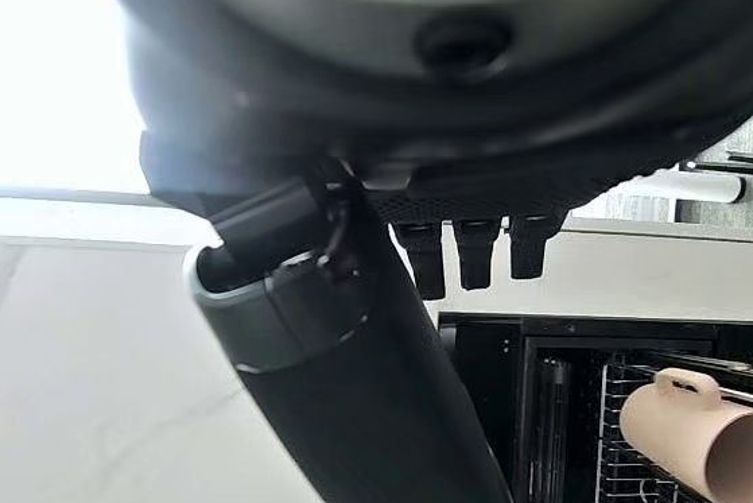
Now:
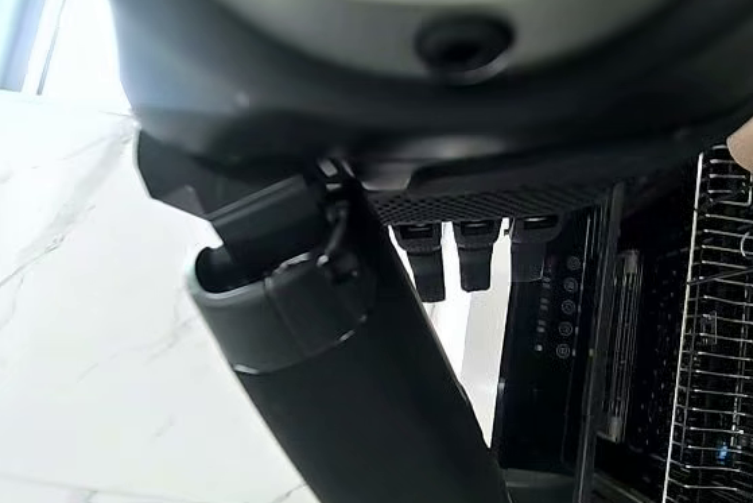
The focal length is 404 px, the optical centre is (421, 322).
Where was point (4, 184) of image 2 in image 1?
out of view
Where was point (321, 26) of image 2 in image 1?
on the gripper
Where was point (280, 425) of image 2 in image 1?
on the gripper
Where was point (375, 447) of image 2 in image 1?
on the gripper
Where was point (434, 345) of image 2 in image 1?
on the gripper
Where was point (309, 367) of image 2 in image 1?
on the gripper
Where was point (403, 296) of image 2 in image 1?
on the gripper
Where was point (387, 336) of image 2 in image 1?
on the gripper
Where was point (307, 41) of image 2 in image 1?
on the gripper
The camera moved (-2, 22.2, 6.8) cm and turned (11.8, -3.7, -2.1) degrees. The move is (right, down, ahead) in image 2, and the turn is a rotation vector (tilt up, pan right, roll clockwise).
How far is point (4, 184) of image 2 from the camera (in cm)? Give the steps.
In image 1: out of view, so can't triangulate
Depth ≈ 56.3 cm
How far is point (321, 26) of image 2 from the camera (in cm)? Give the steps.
In image 1: it moves with the camera, so can't triangulate
Depth ≈ 4.0 cm
